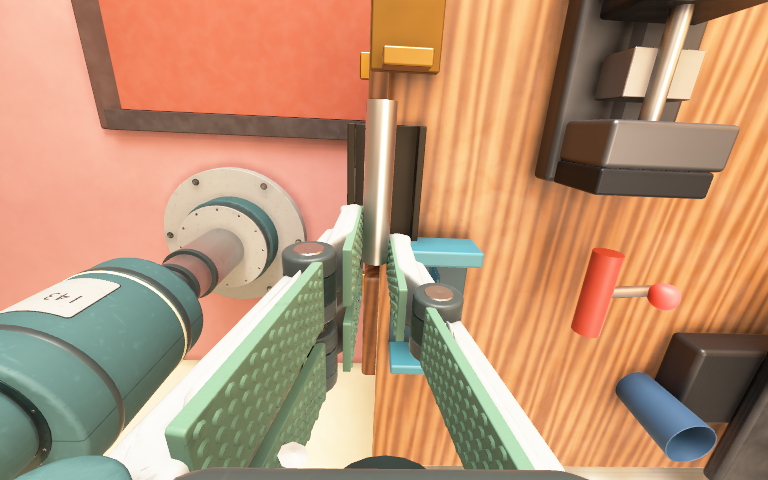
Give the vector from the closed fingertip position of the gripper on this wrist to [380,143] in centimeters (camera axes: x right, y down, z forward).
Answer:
(0.3, -6.5, -1.5)

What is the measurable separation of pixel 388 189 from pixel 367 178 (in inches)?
0.50

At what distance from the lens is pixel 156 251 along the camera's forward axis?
4.410 feet

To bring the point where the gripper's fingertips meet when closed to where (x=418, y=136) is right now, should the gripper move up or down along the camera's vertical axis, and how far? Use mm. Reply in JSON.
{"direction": "up", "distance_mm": 153}

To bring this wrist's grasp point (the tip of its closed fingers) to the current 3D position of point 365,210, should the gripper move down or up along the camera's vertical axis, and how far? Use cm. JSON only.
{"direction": "up", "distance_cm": 3.2}

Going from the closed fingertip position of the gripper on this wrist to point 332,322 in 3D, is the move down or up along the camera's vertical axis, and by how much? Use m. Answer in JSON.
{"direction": "down", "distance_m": 0.018}

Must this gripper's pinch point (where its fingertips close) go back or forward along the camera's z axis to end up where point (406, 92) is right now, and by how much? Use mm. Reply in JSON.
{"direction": "forward", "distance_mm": 256}

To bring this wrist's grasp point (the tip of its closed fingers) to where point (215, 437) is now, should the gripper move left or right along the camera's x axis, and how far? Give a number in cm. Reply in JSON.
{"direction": "left", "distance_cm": 2.5}

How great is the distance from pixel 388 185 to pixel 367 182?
11 millimetres

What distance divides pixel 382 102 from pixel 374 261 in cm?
8.4

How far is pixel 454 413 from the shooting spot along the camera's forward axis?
93mm

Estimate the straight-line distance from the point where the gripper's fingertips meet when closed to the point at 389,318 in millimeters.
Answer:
395

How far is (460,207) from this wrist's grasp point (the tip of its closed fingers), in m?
0.342

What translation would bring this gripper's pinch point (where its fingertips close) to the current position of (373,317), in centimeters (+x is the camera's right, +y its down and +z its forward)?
(-1.8, 15.5, 52.5)

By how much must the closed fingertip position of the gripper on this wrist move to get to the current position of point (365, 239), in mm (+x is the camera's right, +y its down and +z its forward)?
(-5, -16, 5)

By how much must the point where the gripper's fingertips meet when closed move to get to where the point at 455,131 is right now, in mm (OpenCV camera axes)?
(106, -170, 275)

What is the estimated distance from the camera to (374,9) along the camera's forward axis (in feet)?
1.257

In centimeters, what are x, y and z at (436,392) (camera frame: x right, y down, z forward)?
(1.8, 5.2, 10.8)

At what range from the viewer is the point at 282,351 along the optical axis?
0.268 ft

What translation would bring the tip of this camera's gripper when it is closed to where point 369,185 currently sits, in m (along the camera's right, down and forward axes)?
(-0.003, -0.045, -0.007)
